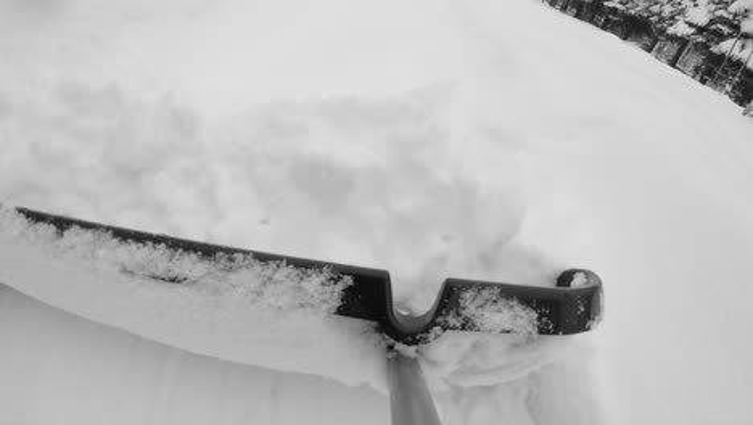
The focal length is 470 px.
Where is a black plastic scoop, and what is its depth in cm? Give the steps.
Pixel: (378, 290)
Edges: (16, 208), (596, 319)
Size in pixels = √((596 - 16)² + (319 - 208)²) = 591 px
True size ≈ 50.0 cm
Depth = focal length · true size / size in pixels = 470 · 50.0 / 591 = 39.8 cm
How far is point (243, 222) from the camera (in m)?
0.478
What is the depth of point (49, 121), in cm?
54.5
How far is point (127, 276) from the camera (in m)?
0.419
